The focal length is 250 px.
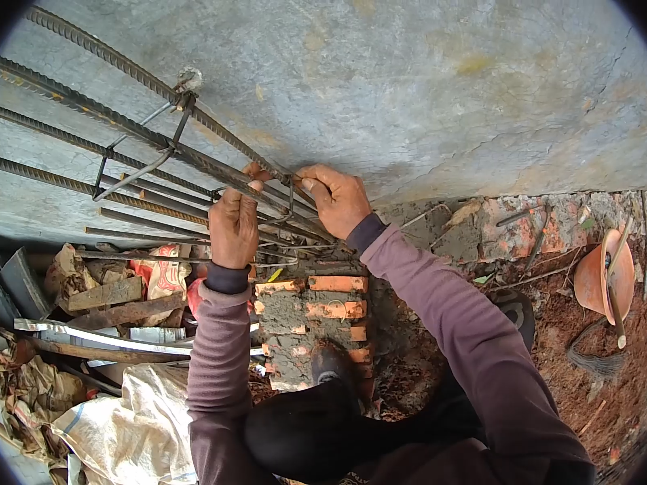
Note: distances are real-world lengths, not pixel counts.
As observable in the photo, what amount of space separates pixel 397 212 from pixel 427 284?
380 millimetres

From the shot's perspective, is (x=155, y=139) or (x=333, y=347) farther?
(x=333, y=347)

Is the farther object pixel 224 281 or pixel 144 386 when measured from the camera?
pixel 144 386

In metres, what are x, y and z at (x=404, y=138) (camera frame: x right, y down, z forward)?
(0.105, -0.136, 0.293)

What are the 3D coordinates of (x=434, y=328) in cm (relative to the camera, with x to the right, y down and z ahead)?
(14.3, 10.9, 28.3)

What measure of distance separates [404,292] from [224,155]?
1.000 ft

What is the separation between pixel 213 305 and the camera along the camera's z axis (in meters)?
0.27

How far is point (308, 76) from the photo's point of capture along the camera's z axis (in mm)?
179

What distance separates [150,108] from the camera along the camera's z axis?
0.17 metres

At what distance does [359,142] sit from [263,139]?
0.12 meters

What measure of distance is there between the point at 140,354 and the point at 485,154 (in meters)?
1.11

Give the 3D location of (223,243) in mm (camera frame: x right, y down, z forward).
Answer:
(-116, 0, 273)

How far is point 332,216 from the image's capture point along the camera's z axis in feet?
1.05

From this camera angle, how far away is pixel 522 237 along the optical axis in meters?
0.52

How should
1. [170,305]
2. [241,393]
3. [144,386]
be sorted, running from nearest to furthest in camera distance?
[241,393] < [144,386] < [170,305]

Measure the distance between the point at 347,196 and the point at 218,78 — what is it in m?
0.20

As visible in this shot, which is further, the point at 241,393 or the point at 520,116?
the point at 241,393

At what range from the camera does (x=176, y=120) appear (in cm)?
20.8

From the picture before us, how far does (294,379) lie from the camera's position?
26.23 inches

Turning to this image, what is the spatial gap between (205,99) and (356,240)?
240 mm

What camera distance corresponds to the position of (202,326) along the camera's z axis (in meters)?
0.28

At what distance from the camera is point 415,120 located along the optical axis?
0.25m

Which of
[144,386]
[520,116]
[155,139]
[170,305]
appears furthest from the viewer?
[170,305]
